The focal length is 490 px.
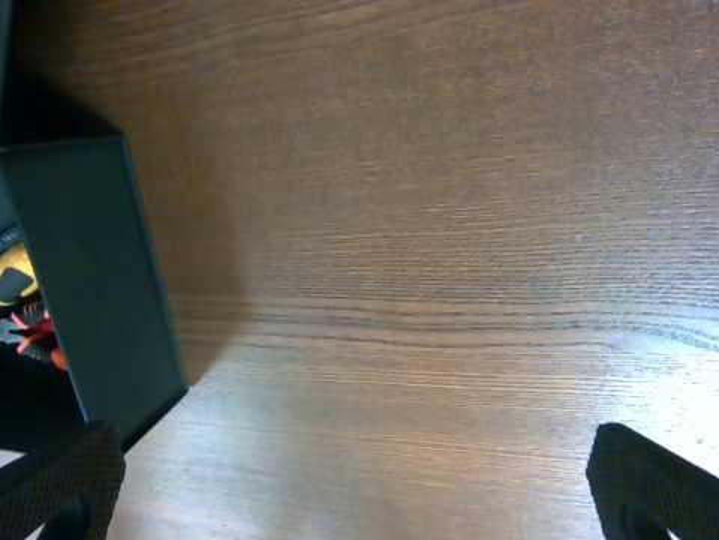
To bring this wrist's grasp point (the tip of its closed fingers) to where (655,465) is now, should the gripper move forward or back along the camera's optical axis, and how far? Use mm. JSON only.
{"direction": "back", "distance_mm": 19}

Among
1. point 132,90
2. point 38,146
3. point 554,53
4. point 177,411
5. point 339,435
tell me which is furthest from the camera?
point 177,411

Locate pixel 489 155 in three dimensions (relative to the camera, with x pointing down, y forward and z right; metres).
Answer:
(-0.056, 0.238, 0.063)

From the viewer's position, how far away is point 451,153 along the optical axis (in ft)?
0.796

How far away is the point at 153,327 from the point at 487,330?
0.211 meters

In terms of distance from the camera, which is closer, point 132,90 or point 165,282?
point 132,90

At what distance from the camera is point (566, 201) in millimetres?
236

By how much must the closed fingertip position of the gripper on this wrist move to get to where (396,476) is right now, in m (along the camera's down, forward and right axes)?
(0.104, 0.231, 0.026)

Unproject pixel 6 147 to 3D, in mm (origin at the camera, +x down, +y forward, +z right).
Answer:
(-56, 220, -162)

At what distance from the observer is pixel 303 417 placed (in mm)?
330

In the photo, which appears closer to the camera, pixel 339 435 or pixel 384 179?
pixel 384 179

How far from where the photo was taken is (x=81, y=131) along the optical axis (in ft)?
0.980

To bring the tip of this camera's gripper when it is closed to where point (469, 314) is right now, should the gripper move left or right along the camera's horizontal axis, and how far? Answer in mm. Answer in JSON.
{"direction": "right", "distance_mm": 62}

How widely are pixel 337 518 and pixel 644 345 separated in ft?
0.794

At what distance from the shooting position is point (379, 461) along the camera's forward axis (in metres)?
0.325

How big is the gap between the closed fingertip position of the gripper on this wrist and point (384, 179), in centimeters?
18.2

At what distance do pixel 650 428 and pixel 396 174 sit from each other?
0.195 m

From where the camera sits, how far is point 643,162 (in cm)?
22.1

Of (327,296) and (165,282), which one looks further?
(165,282)

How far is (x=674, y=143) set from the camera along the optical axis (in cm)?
21.5

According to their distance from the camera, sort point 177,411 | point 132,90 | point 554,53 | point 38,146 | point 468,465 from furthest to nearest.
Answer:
point 177,411, point 468,465, point 132,90, point 38,146, point 554,53

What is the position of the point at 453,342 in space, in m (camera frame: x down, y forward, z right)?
(0.042, 0.279, 0.054)

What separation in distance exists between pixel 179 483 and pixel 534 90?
383 mm

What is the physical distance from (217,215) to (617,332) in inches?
9.14

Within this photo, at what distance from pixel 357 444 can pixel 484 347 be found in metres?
0.115

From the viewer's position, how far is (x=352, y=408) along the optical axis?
31.6 centimetres

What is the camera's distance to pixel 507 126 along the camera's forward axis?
231 mm
